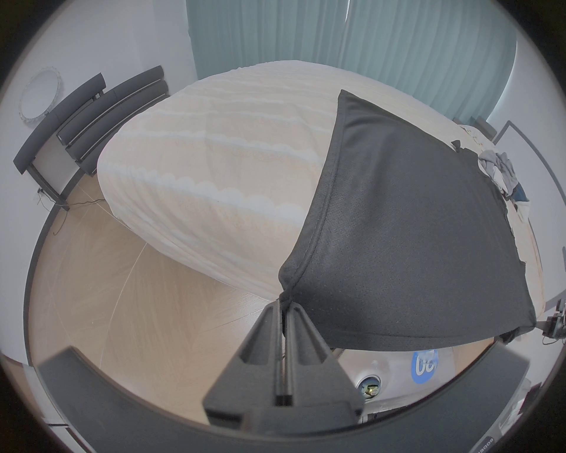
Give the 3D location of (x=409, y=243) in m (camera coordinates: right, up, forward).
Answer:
(0.113, -0.015, 0.110)

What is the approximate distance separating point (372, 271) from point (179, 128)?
1.008 feet

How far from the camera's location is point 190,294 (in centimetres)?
46.6

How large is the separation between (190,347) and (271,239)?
1.805 ft

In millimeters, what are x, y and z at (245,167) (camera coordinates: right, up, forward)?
(-37, 60, 149)

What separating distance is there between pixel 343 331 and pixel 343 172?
15.4 centimetres

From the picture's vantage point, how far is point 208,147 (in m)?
0.162

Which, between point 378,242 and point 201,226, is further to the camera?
point 201,226

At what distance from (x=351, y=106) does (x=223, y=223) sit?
0.327 metres

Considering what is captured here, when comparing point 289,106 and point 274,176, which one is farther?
point 289,106

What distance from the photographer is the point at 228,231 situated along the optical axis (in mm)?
144

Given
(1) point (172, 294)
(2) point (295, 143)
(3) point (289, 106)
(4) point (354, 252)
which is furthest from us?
(1) point (172, 294)

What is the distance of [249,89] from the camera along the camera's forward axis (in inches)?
11.35

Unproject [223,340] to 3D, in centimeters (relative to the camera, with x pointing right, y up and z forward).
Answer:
(-18.9, -36.8, 40.9)

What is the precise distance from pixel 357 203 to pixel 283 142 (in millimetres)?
113

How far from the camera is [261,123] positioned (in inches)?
7.52

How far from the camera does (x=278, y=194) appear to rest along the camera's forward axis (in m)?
0.137

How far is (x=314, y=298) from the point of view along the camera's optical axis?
105 millimetres

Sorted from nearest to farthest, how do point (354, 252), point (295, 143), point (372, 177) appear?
1. point (354, 252)
2. point (372, 177)
3. point (295, 143)

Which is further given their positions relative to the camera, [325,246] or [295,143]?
[295,143]

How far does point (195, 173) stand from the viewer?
0.479 ft

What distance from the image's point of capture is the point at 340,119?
21.6 centimetres

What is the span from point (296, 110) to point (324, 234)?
0.750 feet
